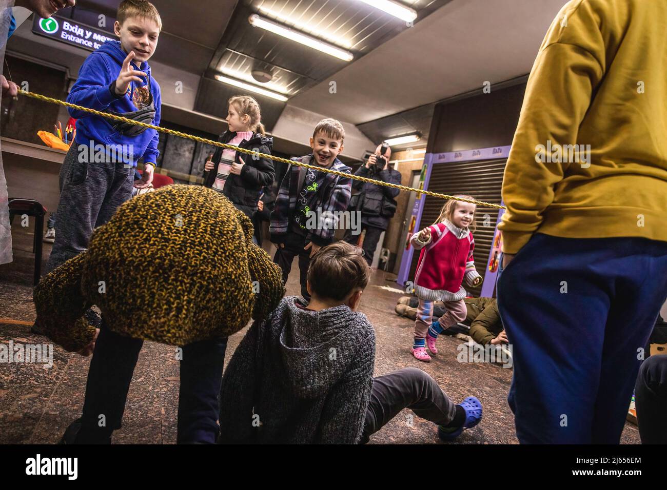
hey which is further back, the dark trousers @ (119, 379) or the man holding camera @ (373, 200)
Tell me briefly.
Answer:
Probably the man holding camera.
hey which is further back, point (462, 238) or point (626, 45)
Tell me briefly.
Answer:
Probably point (462, 238).
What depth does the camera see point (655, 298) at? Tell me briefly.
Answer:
Looks like 0.989 metres.
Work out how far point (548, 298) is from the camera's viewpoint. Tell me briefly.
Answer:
Looks like 1.003 metres.
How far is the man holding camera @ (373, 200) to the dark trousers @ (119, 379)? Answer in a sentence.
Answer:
My estimate is 4.023 metres.
